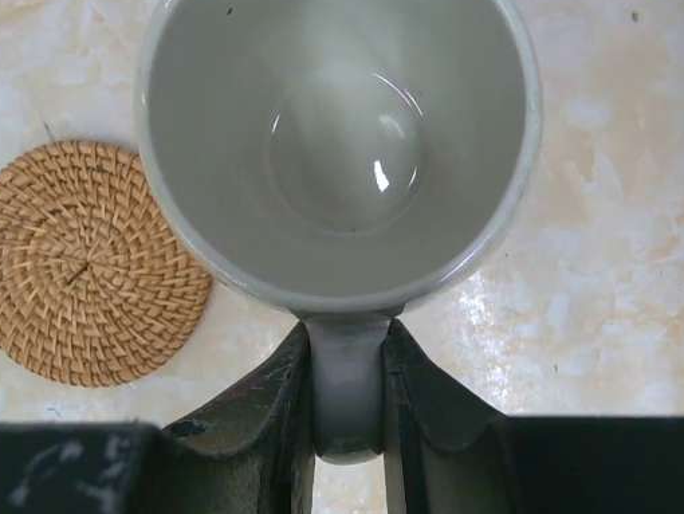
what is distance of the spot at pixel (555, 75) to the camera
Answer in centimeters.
About 20.4 cm from the camera.
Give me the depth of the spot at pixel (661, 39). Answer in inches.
7.9 in from the camera.
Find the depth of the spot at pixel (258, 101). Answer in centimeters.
It's 14.3 cm away.
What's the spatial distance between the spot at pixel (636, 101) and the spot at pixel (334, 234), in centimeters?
14.0 cm or so.
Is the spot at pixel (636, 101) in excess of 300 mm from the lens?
No
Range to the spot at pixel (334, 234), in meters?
I'd estimate 0.154 m.
